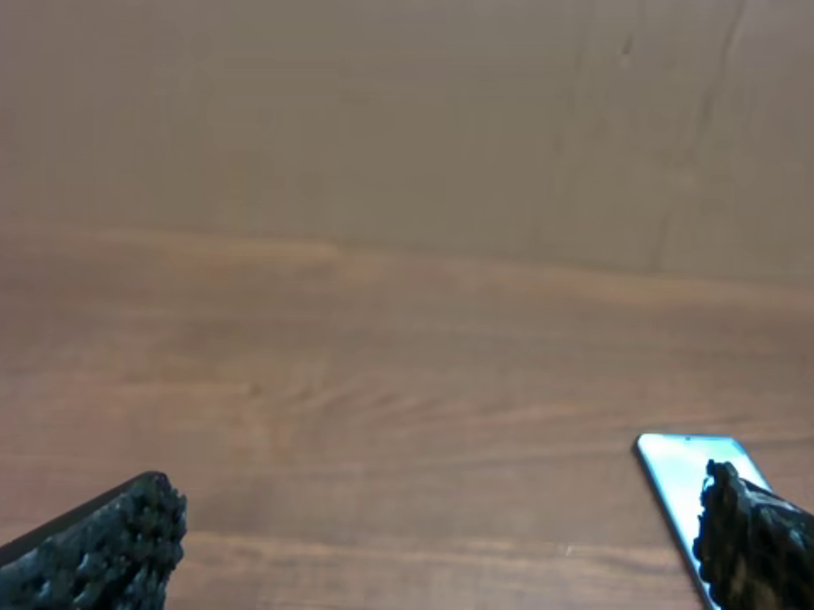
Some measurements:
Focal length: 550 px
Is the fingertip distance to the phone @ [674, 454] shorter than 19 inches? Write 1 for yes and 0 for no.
1
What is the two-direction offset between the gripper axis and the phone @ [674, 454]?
right 6.0 inches, then down 7.1 inches
